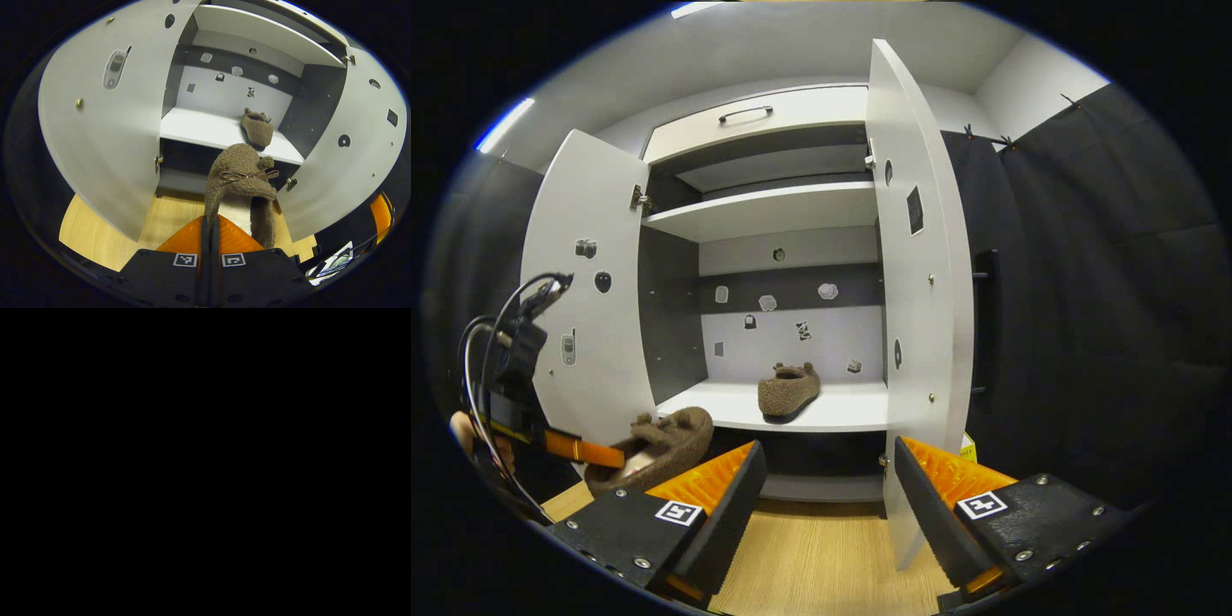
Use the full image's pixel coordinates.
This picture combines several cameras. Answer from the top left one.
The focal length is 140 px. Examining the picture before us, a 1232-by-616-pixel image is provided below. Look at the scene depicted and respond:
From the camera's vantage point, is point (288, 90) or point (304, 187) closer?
point (304, 187)

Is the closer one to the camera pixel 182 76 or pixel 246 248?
pixel 246 248

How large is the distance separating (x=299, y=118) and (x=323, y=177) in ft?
0.966

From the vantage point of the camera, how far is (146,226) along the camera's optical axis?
0.380 m

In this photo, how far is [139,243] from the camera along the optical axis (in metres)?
0.314

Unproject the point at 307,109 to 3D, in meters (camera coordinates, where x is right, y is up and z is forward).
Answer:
(0.392, 0.199, 0.391)

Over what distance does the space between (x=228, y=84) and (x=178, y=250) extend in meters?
0.545

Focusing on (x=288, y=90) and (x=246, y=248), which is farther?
(x=288, y=90)

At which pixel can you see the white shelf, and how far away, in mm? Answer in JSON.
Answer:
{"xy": [201, 128], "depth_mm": 376}

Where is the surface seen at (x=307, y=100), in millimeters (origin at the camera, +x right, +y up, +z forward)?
(399, 244, 388)

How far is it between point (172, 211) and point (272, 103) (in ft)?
2.085

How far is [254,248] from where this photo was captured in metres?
0.066

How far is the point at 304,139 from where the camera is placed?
411mm

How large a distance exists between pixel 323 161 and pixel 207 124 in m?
0.384

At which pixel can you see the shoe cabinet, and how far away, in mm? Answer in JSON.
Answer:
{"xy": [230, 98], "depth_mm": 487}

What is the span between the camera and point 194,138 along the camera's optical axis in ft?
1.045

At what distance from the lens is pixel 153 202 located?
46.7 centimetres

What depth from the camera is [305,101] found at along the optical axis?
398mm

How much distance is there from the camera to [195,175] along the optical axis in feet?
1.551

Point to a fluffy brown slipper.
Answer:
(242, 180)
